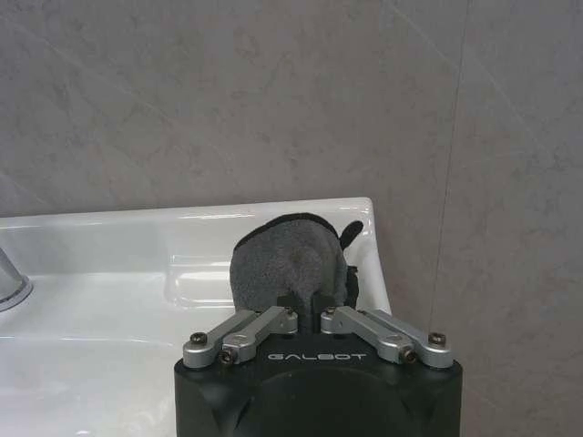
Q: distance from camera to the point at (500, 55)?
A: 307 mm
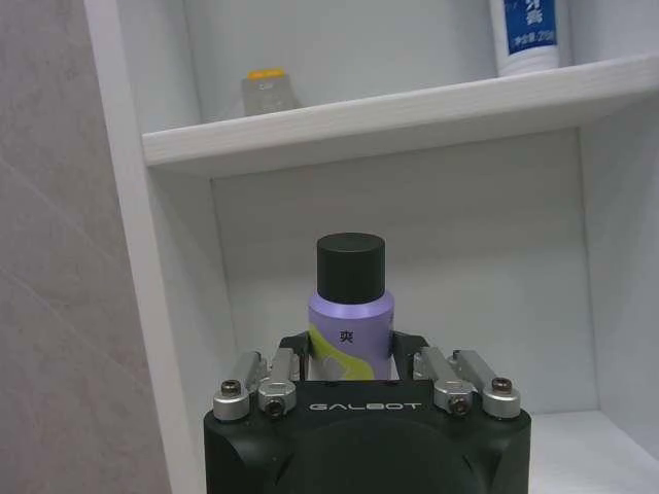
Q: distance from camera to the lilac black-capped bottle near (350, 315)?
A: 192 mm
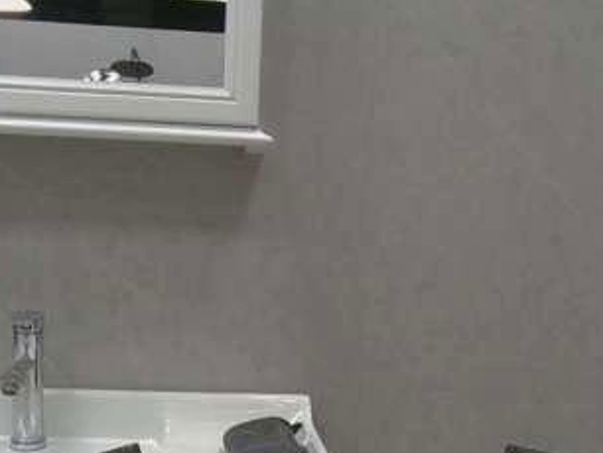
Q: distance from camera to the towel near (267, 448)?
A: 956 mm
